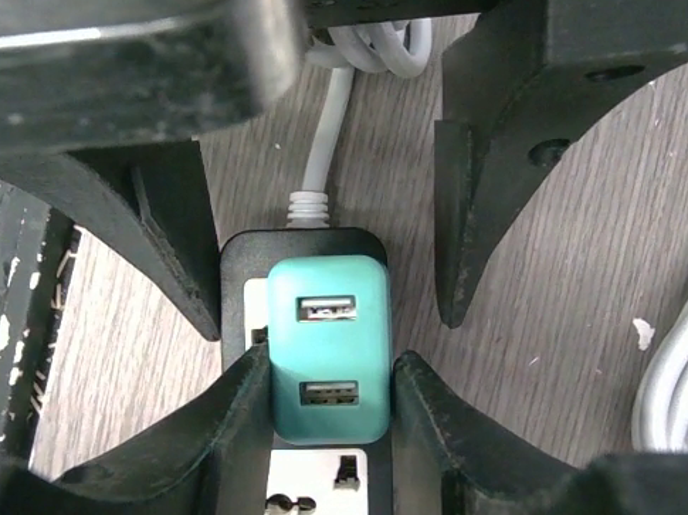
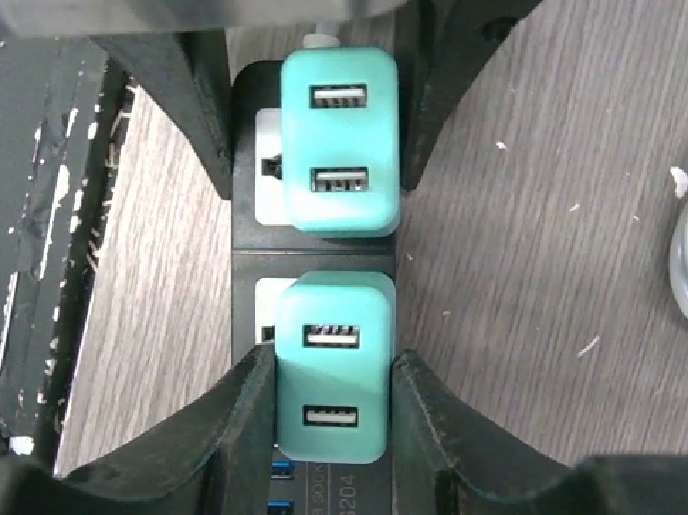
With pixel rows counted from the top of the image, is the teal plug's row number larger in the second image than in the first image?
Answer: no
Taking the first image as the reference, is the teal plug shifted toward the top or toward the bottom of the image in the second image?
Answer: toward the top
